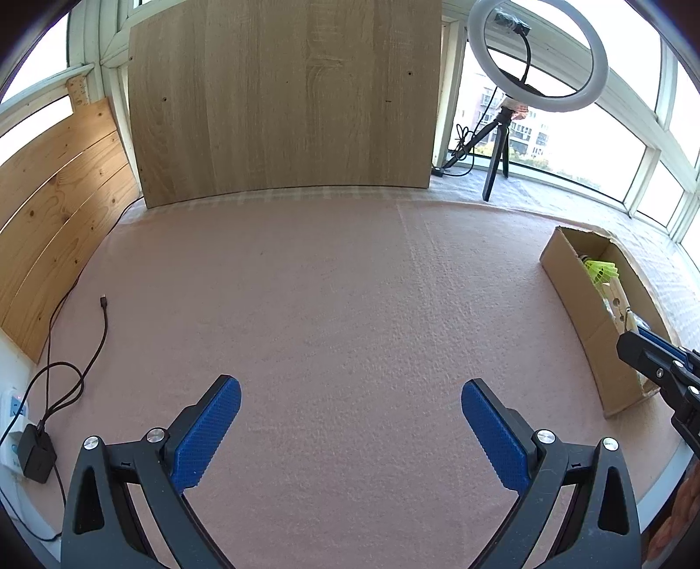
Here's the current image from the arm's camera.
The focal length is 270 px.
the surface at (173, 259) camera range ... 31 centimeters
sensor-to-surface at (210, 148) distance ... 36 centimeters
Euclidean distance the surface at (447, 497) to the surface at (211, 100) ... 58 centimeters
